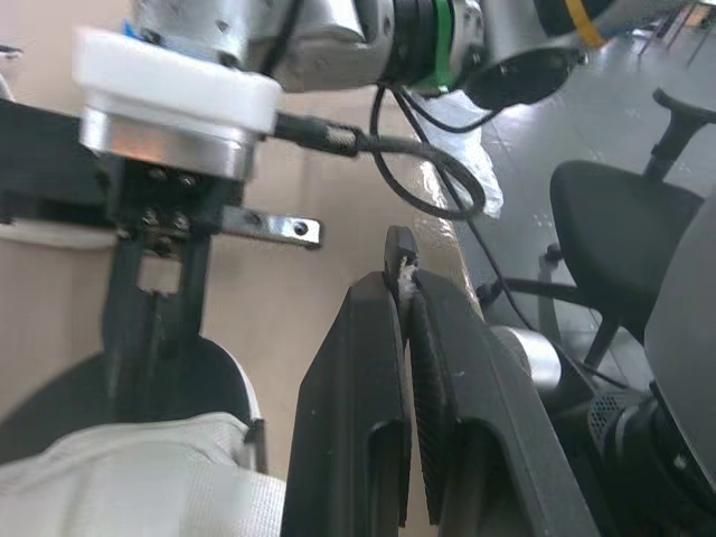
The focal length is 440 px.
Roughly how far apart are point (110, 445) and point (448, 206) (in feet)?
0.847

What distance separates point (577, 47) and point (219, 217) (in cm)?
22.4

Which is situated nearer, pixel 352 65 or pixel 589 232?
pixel 352 65

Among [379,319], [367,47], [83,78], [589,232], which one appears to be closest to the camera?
[379,319]

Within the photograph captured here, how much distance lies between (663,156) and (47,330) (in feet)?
4.515

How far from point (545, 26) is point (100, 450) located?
28.5 centimetres

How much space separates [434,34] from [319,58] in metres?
0.068

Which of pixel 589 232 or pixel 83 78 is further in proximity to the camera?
pixel 589 232

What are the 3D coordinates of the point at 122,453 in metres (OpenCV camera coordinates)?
(-0.072, 0.057, 0.130)

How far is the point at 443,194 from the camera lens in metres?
0.334

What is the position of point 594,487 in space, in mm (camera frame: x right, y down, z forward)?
(159, 153, 299)

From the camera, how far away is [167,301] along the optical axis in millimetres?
163

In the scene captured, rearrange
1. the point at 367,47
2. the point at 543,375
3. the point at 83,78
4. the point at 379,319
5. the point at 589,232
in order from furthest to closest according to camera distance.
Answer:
the point at 589,232 → the point at 543,375 → the point at 367,47 → the point at 83,78 → the point at 379,319

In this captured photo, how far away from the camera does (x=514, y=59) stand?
0.253 m

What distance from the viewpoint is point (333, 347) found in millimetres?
71

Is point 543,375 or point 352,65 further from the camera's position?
point 543,375

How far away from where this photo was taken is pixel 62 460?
0.131m

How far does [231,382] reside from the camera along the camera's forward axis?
181 mm

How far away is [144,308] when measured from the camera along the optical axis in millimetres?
159

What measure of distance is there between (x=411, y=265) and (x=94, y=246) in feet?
0.709

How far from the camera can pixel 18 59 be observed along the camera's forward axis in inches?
14.16

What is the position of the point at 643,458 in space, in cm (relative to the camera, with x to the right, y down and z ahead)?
(17.7, 12.3, 27.5)

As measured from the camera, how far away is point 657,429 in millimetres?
274
